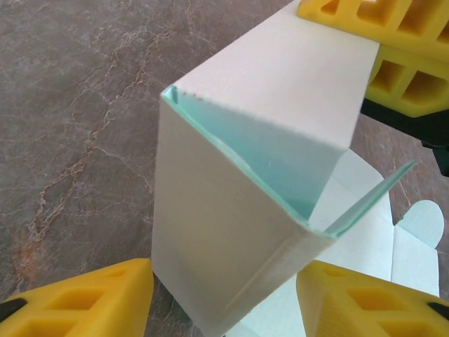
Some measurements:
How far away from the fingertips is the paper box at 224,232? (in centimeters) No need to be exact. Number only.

3

